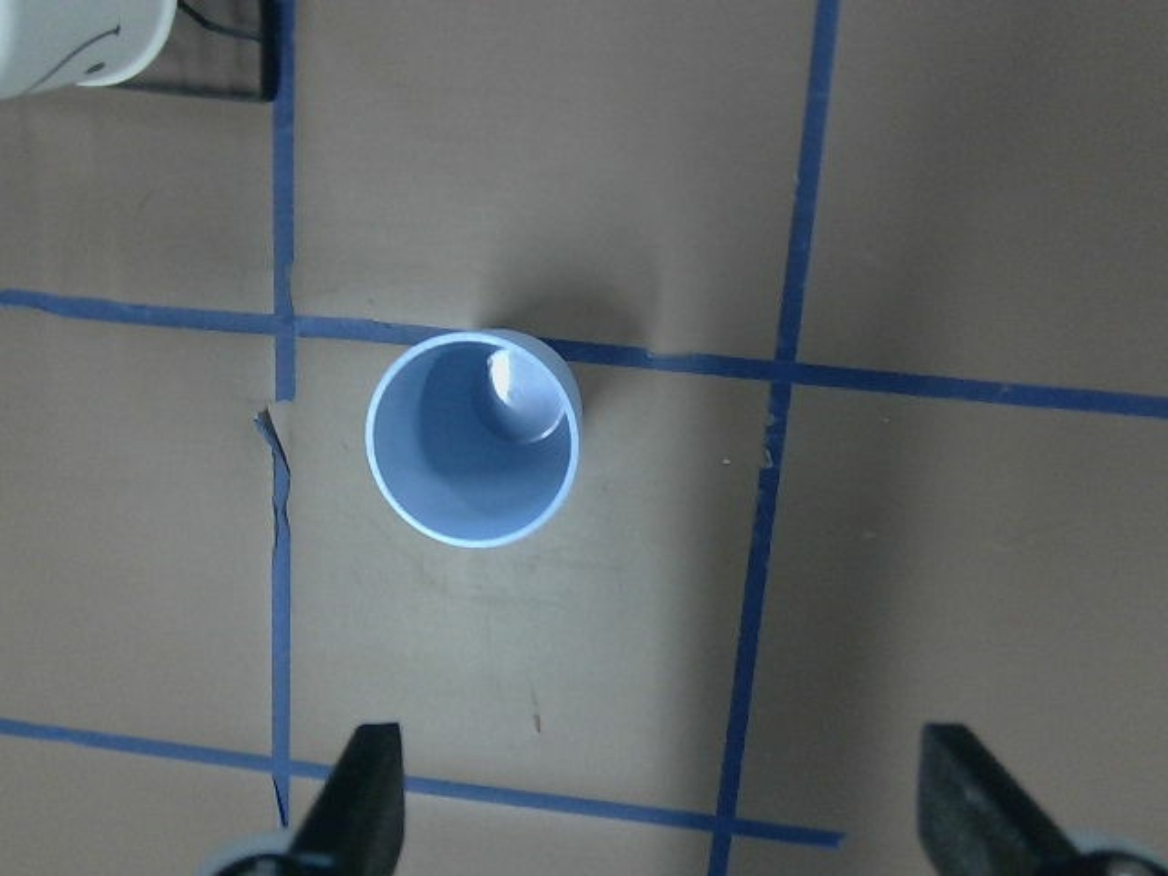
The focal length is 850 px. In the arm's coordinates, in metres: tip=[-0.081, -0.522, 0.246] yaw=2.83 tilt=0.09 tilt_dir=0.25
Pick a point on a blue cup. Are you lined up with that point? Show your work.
Blue cup: pixel (471, 424)
Where the gripper would land: (655, 474)
Error right in the image ≈ -0.088 m
Error up in the image ≈ 0.027 m
Image right, in the arm's axes = (cos(yaw), sin(yaw)) = (cos(2.83), sin(2.83)) = (-0.952, 0.307)
Image up, in the arm's axes = (-sin(yaw), cos(yaw)) = (-0.307, -0.952)
Move = error right * image right + error up * image up = -0.088 * (-0.952, 0.307) + 0.027 * (-0.307, -0.952) = (0.075, -0.053) m
Goal = tip + move = (-0.081, -0.522) + (0.075, -0.053) = (-0.006, -0.575) m
Length of the move = sqrt(0.075^2 + (-0.053)^2) = 0.092 m
Lined up (within 0.02 m)? 0.092 >= 0.02, so no
